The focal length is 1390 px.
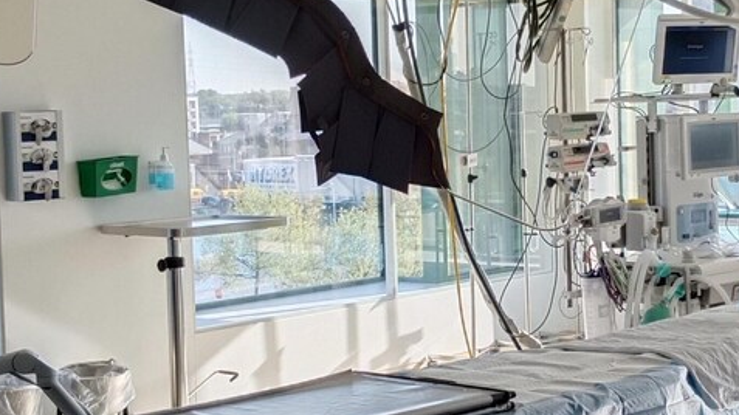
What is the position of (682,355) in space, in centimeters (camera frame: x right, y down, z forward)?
(88, 42, 389)

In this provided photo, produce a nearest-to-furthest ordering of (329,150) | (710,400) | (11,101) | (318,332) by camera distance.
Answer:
(329,150), (710,400), (11,101), (318,332)

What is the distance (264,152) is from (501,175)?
1763 millimetres

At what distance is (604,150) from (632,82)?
2.26 m

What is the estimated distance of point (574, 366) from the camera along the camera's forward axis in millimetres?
3767

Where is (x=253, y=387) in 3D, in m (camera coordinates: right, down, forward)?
(-0.58, 0.90, 6.89)

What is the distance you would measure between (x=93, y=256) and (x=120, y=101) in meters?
0.72

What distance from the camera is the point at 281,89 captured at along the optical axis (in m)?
7.32

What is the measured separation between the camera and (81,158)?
6.22 m

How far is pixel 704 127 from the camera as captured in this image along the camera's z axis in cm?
612

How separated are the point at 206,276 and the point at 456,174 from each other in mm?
1754

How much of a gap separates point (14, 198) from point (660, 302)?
110 inches

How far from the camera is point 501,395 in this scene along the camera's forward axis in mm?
3188

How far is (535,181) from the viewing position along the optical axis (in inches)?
334

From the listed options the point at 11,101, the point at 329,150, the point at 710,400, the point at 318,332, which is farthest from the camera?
the point at 318,332

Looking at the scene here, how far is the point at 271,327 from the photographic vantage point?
699 cm

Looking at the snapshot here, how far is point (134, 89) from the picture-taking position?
6420 millimetres

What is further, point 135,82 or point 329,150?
point 135,82

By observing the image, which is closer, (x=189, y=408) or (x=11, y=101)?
(x=189, y=408)

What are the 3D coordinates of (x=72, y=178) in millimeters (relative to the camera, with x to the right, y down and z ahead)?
(-1321, -127, 6172)

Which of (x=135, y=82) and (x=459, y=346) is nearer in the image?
(x=135, y=82)

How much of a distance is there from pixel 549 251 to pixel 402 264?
1186 mm

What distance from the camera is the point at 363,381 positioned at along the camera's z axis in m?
3.48
